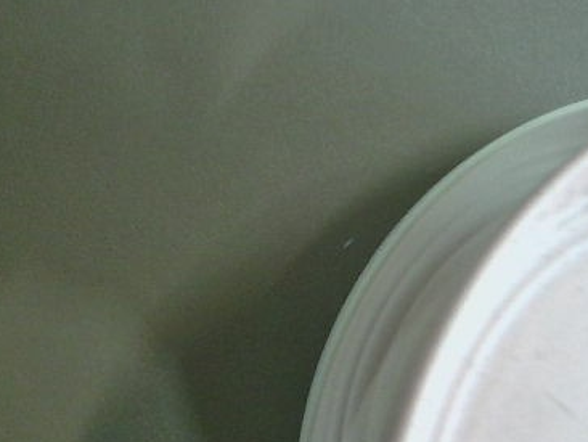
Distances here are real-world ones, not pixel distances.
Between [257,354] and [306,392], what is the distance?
0.72 inches

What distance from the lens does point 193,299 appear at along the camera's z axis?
203mm

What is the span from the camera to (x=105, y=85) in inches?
7.58

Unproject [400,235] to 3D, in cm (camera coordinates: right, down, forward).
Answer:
(3.0, 0.4, 20.7)

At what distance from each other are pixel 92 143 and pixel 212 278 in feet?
0.15

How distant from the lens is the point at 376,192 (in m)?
0.22

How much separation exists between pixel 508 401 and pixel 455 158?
0.07 meters

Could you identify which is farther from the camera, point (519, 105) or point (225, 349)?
point (519, 105)

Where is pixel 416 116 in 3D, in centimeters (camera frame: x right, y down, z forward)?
(3.6, -3.1, 21.8)

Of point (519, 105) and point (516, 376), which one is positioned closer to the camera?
point (516, 376)

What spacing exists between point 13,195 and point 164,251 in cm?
4.0

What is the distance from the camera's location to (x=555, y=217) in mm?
197

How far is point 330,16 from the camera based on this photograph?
209 mm

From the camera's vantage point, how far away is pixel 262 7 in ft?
0.67

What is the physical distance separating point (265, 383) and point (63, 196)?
0.07m

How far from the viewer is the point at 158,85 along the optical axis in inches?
7.74

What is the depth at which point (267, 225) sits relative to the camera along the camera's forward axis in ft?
0.68

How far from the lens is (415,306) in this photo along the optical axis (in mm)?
193

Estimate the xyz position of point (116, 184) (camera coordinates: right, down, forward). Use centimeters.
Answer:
(-4.6, -1.0, 19.5)

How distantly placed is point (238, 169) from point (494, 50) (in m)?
0.09
